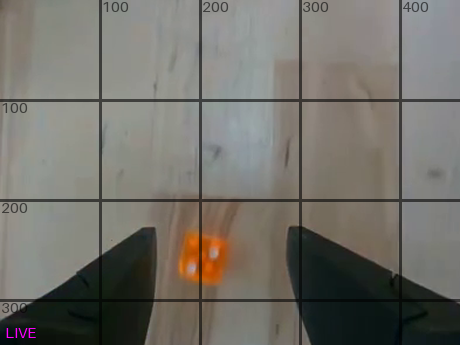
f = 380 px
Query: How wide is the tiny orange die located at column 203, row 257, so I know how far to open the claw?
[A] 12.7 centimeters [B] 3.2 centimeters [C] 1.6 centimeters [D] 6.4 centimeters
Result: [C] 1.6 centimeters
